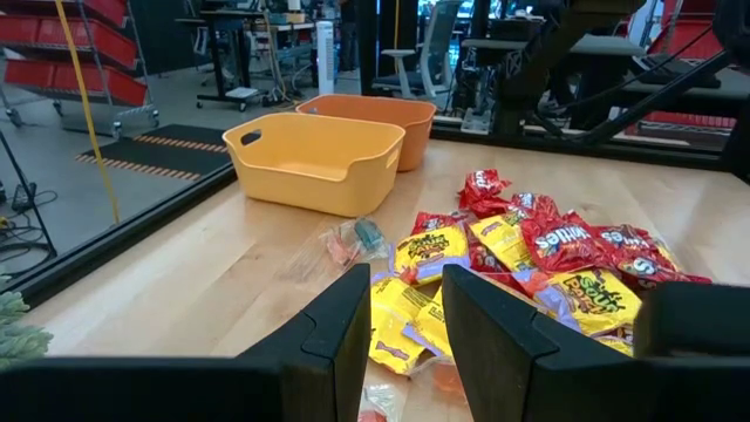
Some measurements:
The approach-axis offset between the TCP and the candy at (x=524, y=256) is 198 mm.
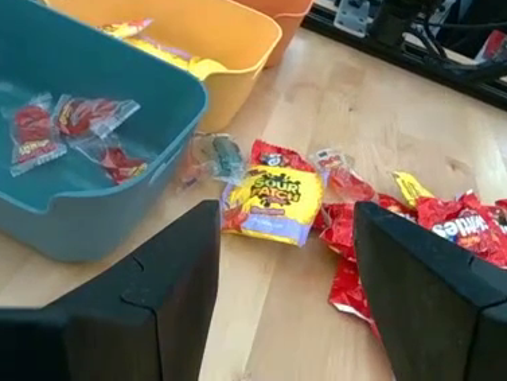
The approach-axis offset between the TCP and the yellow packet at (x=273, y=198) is 195 mm.
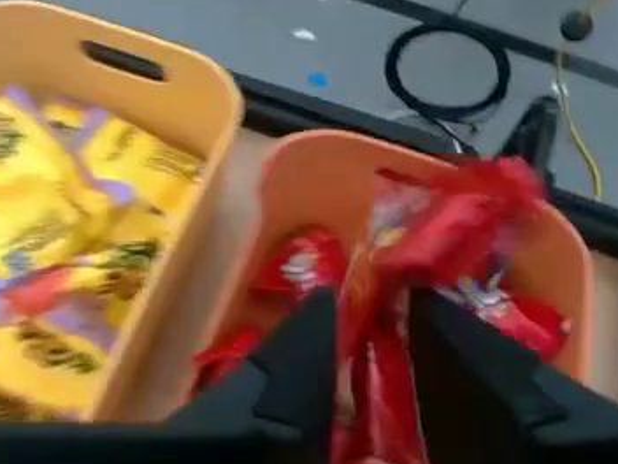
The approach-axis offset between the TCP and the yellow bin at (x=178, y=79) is 180 mm.
